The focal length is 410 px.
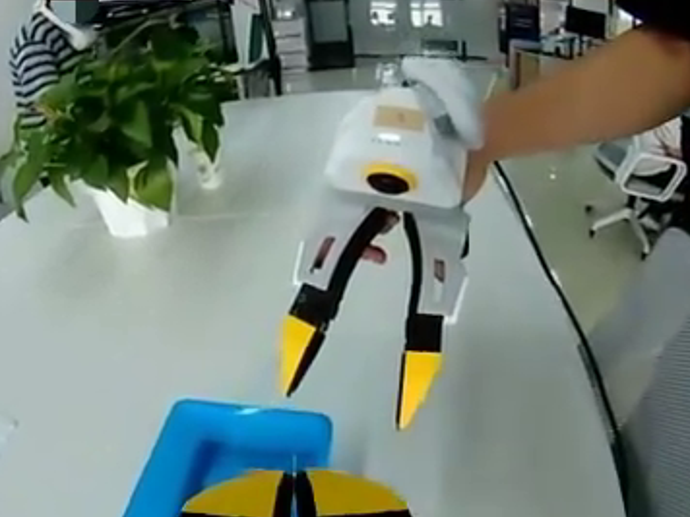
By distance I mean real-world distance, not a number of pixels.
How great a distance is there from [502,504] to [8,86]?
3.373 meters

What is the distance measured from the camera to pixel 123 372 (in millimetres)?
368

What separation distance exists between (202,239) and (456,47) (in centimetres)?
580.3

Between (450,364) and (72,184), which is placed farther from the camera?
(72,184)

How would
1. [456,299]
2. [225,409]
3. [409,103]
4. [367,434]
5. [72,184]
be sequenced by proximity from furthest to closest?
[72,184] > [367,434] > [225,409] > [456,299] > [409,103]

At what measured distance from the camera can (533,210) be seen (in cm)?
231.0

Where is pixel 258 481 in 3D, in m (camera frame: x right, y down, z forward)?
(-0.022, 0.060, 0.097)

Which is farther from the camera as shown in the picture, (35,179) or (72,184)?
(72,184)

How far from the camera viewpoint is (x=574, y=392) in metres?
0.326

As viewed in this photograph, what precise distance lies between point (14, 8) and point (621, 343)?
3634 millimetres

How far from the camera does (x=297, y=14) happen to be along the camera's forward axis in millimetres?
5301

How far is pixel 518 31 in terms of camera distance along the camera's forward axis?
188.41 inches

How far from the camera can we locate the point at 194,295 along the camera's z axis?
48.1cm

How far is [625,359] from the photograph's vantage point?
319 millimetres

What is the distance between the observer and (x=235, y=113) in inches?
55.95

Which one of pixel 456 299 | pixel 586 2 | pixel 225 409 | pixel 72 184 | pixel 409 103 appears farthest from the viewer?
pixel 586 2

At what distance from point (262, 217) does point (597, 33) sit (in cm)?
504.6

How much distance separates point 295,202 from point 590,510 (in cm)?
61.2

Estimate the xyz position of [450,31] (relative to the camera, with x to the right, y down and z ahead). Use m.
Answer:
(1.598, -3.233, 5.086)

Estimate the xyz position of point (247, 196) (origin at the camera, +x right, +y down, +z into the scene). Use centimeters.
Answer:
(-17.6, -11.5, 72.6)

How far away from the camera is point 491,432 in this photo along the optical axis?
0.302 metres

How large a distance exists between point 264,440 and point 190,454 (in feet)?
0.201

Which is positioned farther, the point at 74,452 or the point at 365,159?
the point at 74,452
